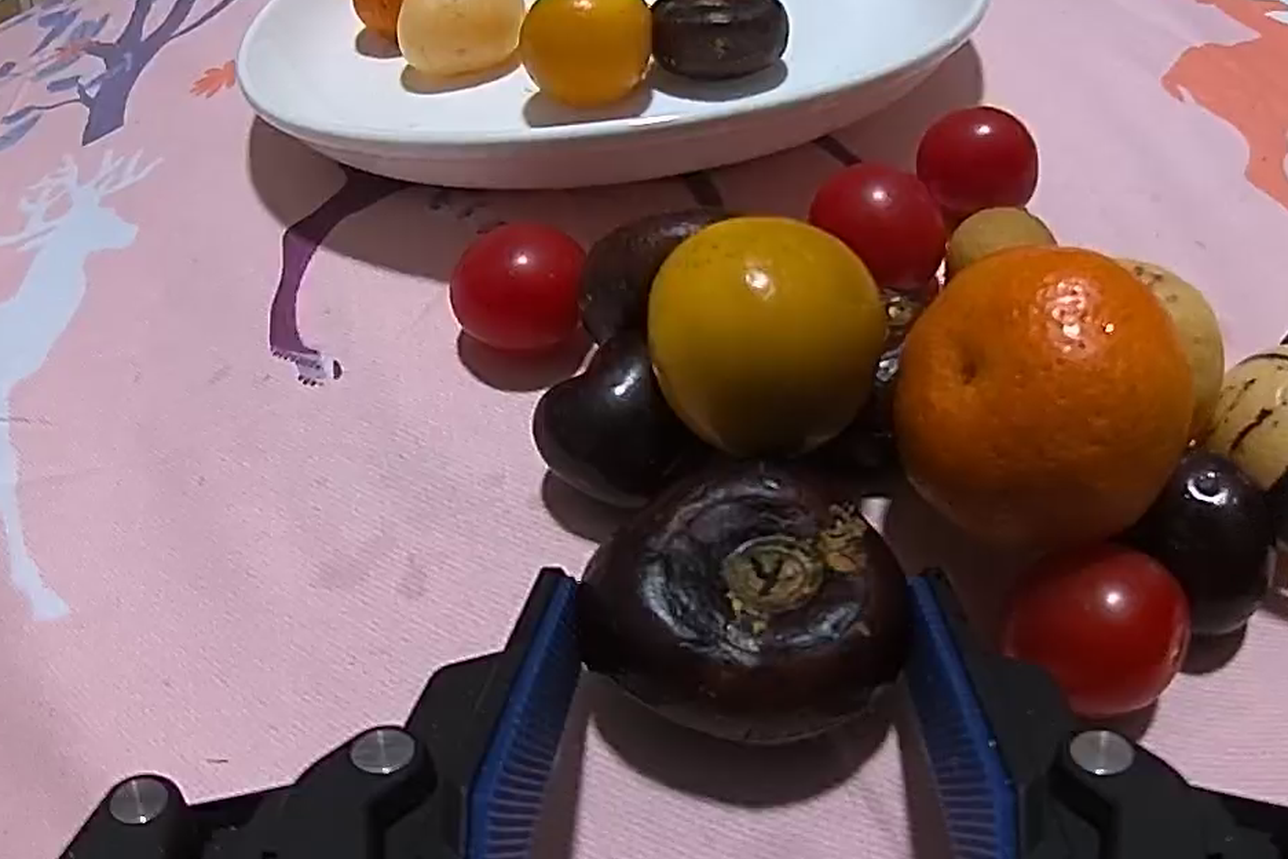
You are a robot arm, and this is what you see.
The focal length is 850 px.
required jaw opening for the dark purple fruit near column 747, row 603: 4.2 cm
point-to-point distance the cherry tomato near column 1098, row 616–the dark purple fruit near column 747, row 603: 5.1 cm
